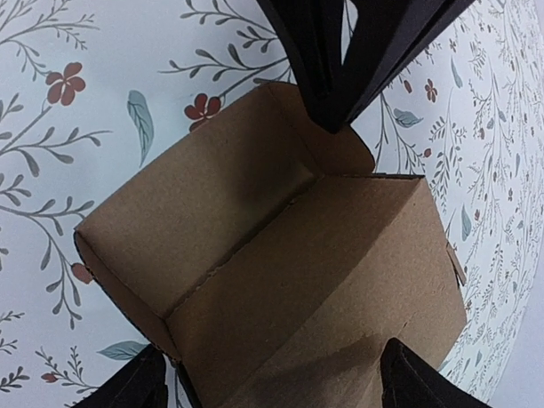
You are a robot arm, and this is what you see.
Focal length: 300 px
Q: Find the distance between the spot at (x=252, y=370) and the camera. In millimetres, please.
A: 74 millimetres
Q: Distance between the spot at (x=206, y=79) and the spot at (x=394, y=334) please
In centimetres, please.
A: 12.9 centimetres
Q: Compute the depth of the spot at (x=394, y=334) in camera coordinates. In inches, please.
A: 3.8 inches
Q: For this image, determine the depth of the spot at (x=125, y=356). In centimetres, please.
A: 12.0 centimetres
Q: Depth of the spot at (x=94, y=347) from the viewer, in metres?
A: 0.113 metres
